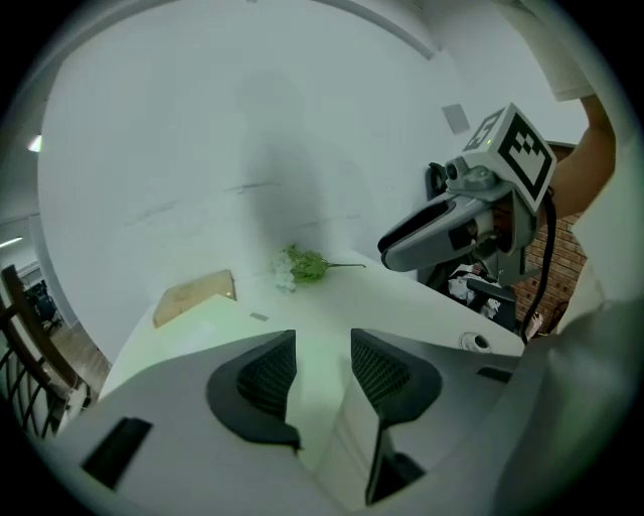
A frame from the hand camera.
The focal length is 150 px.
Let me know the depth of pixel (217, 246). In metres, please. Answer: about 0.428 metres
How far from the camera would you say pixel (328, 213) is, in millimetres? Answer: about 547 millimetres
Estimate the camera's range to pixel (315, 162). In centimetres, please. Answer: about 47.1 centimetres
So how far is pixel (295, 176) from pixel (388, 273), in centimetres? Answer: about 42.7 centimetres
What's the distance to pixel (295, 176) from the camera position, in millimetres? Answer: about 461 millimetres
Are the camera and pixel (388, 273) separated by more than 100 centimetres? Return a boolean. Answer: false
